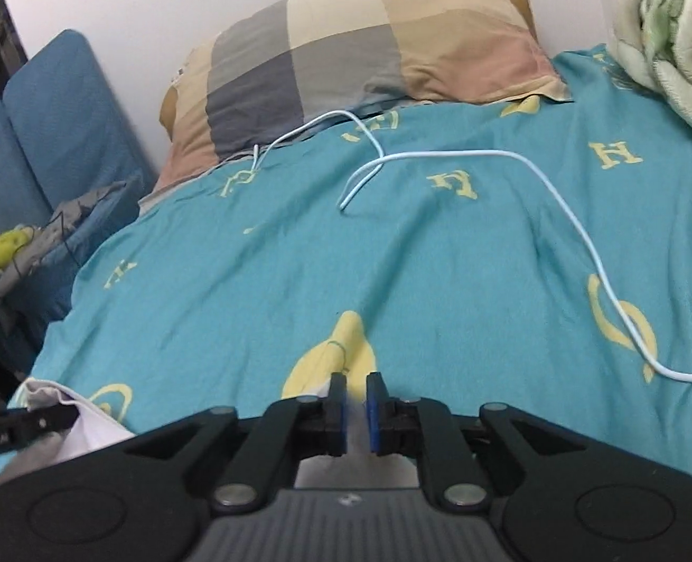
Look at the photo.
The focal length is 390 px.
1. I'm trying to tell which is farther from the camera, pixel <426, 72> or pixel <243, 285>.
pixel <426, 72>
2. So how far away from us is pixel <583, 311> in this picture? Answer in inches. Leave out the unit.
7.4
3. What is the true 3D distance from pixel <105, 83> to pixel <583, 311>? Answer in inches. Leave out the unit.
47.1
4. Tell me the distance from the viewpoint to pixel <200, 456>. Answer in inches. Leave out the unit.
2.6
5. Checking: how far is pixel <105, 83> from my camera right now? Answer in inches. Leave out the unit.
33.6
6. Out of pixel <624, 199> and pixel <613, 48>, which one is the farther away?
pixel <613, 48>
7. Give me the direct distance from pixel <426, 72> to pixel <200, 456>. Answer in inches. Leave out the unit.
23.1
